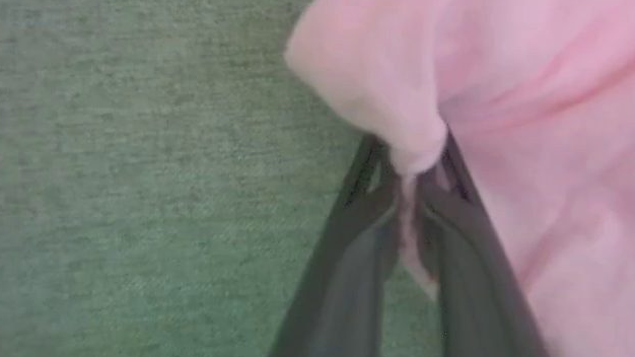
Report the depth value at the surface at (252, 63). Use cm. Number only. 10.1
Need to know the nearer one: the surface at (595, 164) or the surface at (327, 352). surface at (327, 352)
If I'm looking through this camera, how far away is the surface at (175, 231) in cm? Number only. 10.6
What's the z-distance of the surface at (244, 286) from the camera in cm? Number only. 10.7
Estimate the real-world distance between the surface at (252, 63) and the surface at (422, 11). Use cm. Number only. 3.6
So is the surface at (118, 209) further from the camera than 8 centimeters, would you say? yes
Is the surface at (422, 11) at less than 20 centimeters from the camera? yes
